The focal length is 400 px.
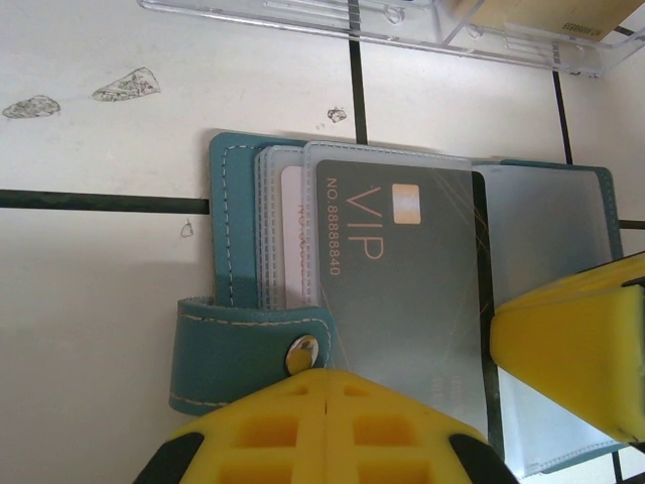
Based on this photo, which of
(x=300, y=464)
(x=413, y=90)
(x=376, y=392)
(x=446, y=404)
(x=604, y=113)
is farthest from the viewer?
(x=604, y=113)

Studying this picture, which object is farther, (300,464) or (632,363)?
(632,363)

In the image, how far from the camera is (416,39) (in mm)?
138

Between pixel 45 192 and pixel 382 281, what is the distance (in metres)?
0.081

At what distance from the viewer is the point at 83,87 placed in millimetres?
92

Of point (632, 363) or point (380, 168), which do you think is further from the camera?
point (380, 168)

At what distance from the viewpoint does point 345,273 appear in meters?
0.101

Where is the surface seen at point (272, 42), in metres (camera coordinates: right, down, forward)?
(-0.014, -0.058, 0.115)

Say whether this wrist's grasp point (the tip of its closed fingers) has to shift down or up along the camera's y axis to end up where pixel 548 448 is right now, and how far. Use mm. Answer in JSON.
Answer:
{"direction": "down", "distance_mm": 27}

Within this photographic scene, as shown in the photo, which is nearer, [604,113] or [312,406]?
[312,406]

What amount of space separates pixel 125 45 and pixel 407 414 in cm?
10.5

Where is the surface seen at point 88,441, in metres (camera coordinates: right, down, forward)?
(-0.049, 0.041, 0.082)

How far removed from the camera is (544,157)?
15.8 centimetres

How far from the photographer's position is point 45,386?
81 millimetres

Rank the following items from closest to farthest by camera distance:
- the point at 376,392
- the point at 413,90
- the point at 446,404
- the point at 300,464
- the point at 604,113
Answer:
the point at 300,464 < the point at 376,392 < the point at 446,404 < the point at 413,90 < the point at 604,113

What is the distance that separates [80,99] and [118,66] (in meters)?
0.013

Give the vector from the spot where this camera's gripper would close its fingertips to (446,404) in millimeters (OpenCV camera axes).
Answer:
(33, 9, 14)

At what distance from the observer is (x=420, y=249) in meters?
0.111

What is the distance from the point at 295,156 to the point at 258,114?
19mm

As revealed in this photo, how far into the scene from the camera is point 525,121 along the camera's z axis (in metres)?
0.156

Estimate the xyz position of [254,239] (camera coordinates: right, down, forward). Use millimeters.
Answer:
(-16, -1, 96)

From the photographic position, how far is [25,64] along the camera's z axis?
0.289 feet

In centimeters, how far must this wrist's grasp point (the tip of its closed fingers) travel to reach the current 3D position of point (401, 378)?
2.2

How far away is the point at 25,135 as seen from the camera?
8.6cm

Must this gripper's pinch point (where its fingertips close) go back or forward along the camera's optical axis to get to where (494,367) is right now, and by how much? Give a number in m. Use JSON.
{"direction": "forward", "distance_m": 0.022}
